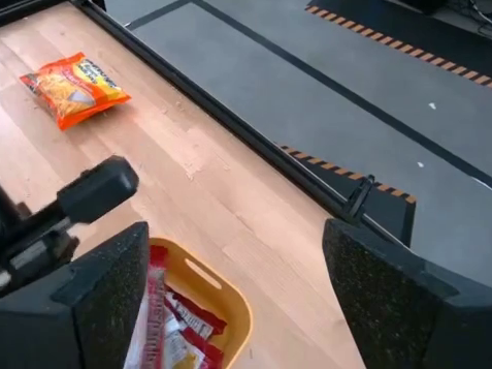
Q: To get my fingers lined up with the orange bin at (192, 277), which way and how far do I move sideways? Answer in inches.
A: Left: 0.9 in.
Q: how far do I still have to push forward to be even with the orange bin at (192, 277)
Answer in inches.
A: 8.4 in.
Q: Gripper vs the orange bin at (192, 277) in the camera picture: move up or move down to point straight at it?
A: Down.
